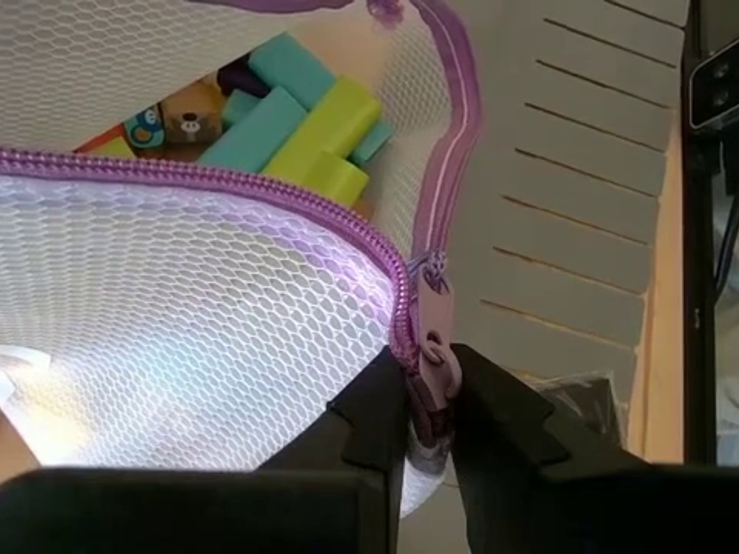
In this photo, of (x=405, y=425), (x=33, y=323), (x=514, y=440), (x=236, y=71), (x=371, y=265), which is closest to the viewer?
(x=514, y=440)

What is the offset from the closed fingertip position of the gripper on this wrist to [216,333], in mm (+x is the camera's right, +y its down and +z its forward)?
(-55, -4, 34)

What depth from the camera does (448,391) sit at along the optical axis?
9.4 centimetres

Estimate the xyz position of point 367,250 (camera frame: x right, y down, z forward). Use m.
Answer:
(0.000, -0.006, 0.112)

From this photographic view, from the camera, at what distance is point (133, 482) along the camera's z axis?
0.035 meters

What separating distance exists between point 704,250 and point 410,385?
0.305 m

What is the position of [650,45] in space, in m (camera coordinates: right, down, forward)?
(0.194, -0.160, 0.340)

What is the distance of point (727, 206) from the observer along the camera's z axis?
0.316 meters

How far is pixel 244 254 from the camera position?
0.123 meters

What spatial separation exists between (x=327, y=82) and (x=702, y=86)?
24.6 centimetres

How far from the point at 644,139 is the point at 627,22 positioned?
0.087 m

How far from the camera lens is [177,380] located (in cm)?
16.0

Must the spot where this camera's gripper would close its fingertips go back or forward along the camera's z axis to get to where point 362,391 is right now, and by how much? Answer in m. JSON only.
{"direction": "back", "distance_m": 0.030}

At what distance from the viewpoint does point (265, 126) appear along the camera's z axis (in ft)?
0.827

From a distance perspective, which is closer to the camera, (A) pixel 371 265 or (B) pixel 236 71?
(A) pixel 371 265

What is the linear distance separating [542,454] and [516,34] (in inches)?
12.93

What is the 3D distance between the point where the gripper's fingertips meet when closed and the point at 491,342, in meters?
0.183

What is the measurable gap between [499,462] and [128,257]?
0.102 metres

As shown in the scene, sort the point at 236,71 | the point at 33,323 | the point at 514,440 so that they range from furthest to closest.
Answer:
the point at 236,71, the point at 33,323, the point at 514,440

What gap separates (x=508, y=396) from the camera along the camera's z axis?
78mm

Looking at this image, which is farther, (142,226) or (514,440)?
(142,226)

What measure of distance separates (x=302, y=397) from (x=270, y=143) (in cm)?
14.7

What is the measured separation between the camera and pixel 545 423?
0.069m

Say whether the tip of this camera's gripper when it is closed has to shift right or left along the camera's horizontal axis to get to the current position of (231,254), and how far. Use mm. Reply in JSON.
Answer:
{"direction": "left", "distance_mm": 45}

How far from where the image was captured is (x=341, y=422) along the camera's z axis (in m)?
0.069

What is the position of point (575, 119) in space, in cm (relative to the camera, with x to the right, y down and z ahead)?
(13.2, -10.2, 31.9)

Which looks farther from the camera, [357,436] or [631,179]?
[631,179]
